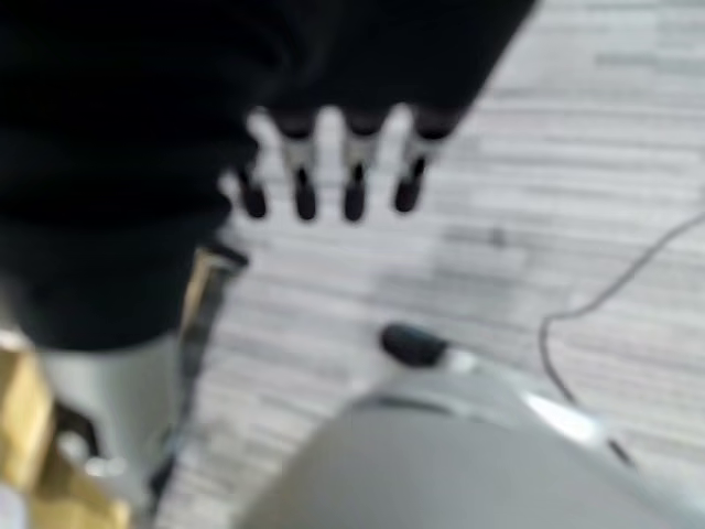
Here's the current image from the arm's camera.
Now determine: pixel 88,428 or pixel 446,200, which is farther from the camera?
Answer:
pixel 446,200
Pixel 486,423 vs pixel 172,440: how much deeper into the scene is the first?
Answer:
approx. 2.2 cm
Camera-to-pixel 613,508 range?
Answer:
approx. 12.6 cm
